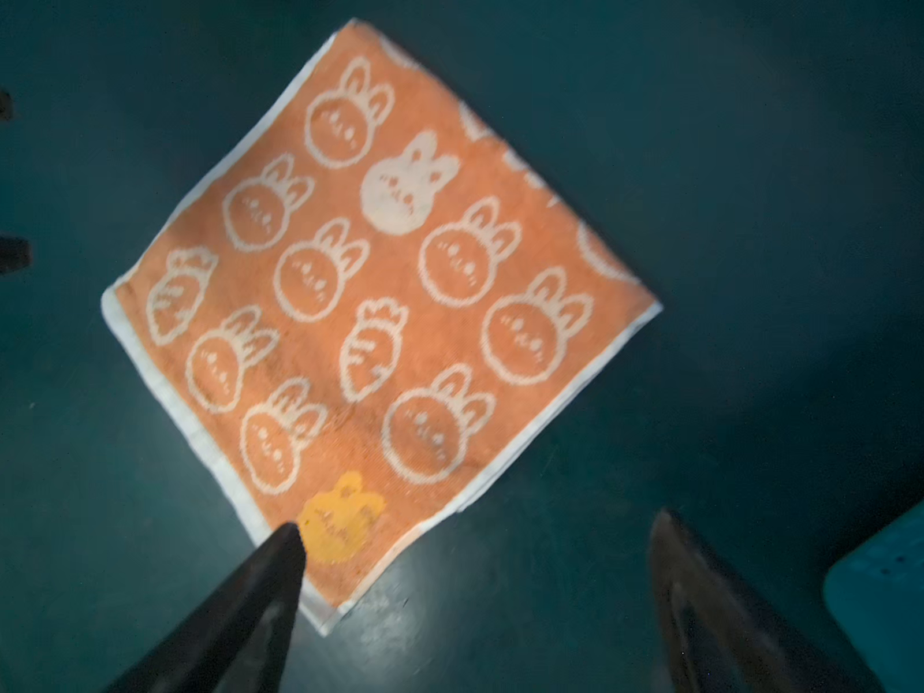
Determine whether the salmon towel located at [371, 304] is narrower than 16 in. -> Yes
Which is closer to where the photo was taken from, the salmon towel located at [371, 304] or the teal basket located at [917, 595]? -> The teal basket
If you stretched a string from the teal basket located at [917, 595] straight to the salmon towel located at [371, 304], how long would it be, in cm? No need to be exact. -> 27 cm
